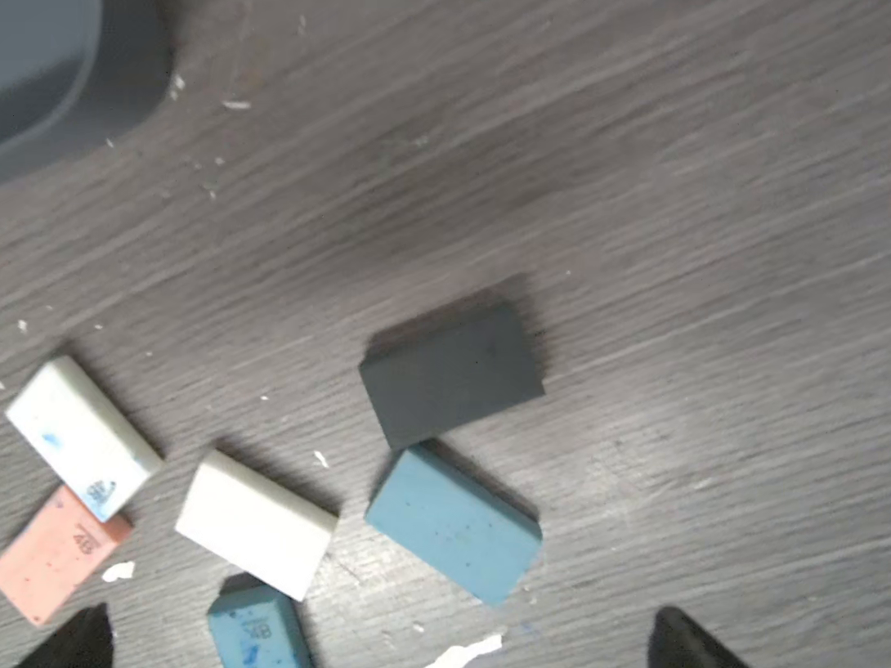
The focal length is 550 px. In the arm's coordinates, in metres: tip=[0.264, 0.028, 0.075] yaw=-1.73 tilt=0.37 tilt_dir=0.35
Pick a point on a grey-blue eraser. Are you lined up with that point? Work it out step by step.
Grey-blue eraser: pixel (430, 511)
Where the gripper would land: (434, 482)
Offset right in the image ≈ -0.001 m
Offset up in the image ≈ -0.008 m
Image right, in the arm's axes = (cos(yaw), sin(yaw)) = (cos(-1.73), sin(-1.73)) = (-0.159, -0.987)
Image up, in the arm's axes = (-sin(yaw), cos(yaw)) = (0.987, -0.159)
Move = offset right * image right + offset up * image up = -0.001 * (-0.159, -0.987) + (-0.008) * (0.987, -0.159) = (-0.008, 0.002) m
New position = tip + move = (0.264, 0.028) + (-0.008, 0.002) = (0.256, 0.030) m
Length of the move = sqrt((-0.008)^2 + 0.002^2) = 0.008 m
Lined up (within 0.02 m)? 0.008 < 0.02, so yes
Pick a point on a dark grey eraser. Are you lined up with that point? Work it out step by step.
Dark grey eraser: pixel (452, 378)
Where the gripper would land: (434, 482)
Offset right in the image ≈ 0.005 m
Offset up in the image ≈ 0.027 m
Image right, in the arm's axes = (cos(yaw), sin(yaw)) = (cos(-1.73), sin(-1.73)) = (-0.159, -0.987)
Image up, in the arm's axes = (-sin(yaw), cos(yaw)) = (0.987, -0.159)
Move = offset right * image right + offset up * image up = 0.005 * (-0.159, -0.987) + 0.027 * (0.987, -0.159) = (0.026, -0.009) m
New position = tip + move = (0.264, 0.028) + (0.026, -0.009) = (0.290, 0.019) m
Length of the move = sqrt(0.026^2 + (-0.009)^2) = 0.028 m
Lined up (within 0.02 m)? 0.028 >= 0.02, so no
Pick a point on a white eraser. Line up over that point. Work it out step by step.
White eraser: pixel (250, 522)
Where the gripper would land: (434, 482)
Offset right in the image ≈ -0.054 m
Offset up in the image ≈ -0.016 m
Image right, in the arm's axes = (cos(yaw), sin(yaw)) = (cos(-1.73), sin(-1.73)) = (-0.159, -0.987)
Image up, in the arm's axes = (-sin(yaw), cos(yaw)) = (0.987, -0.159)
Move = offset right * image right + offset up * image up = -0.054 * (-0.159, -0.987) + (-0.016) * (0.987, -0.159) = (-0.007, 0.056) m
New position = tip + move = (0.264, 0.028) + (-0.007, 0.056) = (0.257, 0.084) m
Length of the move = sqrt((-0.007)^2 + 0.056^2) = 0.056 m
Lined up before moving (within 0.02 m)? 0.056 >= 0.02, so no
